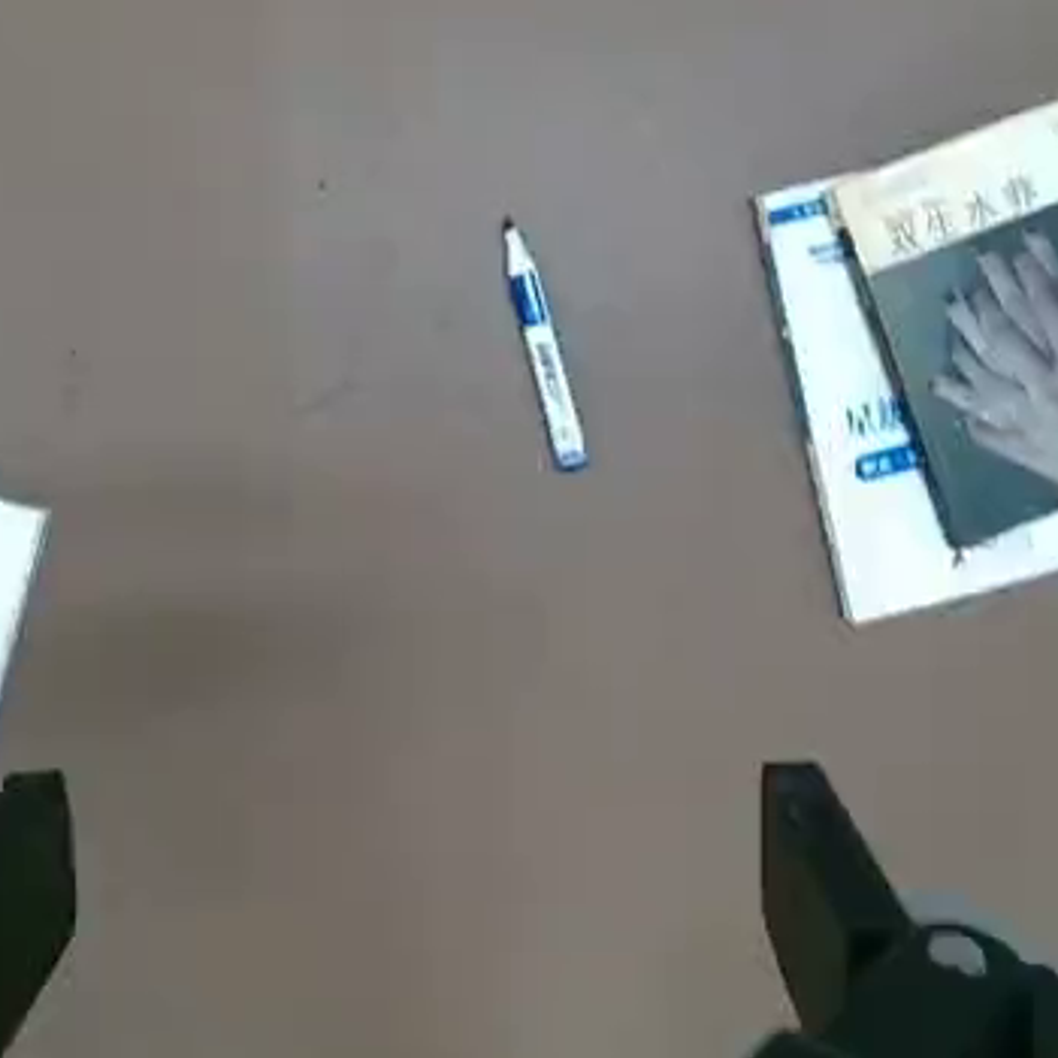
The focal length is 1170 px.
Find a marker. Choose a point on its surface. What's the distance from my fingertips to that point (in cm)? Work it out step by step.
Where the fingertips would meet: at (426, 772), depth: about 15.6 cm
Marker: at (524, 279), depth: about 62.0 cm
Ahead = object depth - fingertip depth = 62.0 - 15.6 = 46.4 cm
Right of the fingertips: about 2.6 cm
Down from the fingertips: about -9.8 cm
Straight-line distance = sqrt(ahead^2 + right^2 + down^2) = sqrt(46.4^2 + 2.6^2 + (-9.8)^2) = 47.5 cm
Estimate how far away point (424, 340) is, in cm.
62.0
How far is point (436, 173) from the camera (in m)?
0.617
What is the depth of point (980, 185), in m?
0.616
